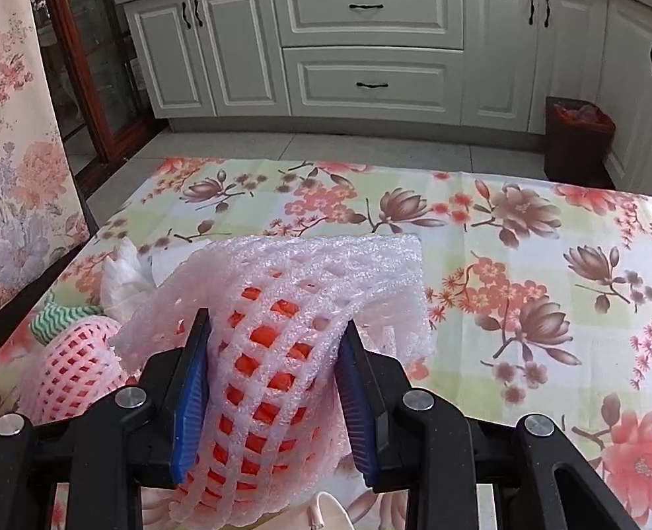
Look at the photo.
Query: Does the camera see the spot at (x=573, y=377) at a greater distance than the spot at (x=372, y=292)?
A. No
B. Yes
Result: B
Query: Camera-wise, the spot at (x=450, y=97) or the spot at (x=199, y=107), which is closer?
A. the spot at (x=199, y=107)
B. the spot at (x=450, y=97)
Result: B
Query: From the spot at (x=162, y=439), how far is the spot at (x=565, y=232)?
A. 0.381 meters
B. 0.207 meters
Result: A
Query: Measure the straight-line distance from the spot at (x=199, y=107) to the spot at (x=450, y=97).
A. 1.151 meters
B. 2.393 meters
C. 0.554 meters
D. 4.975 meters
Result: A
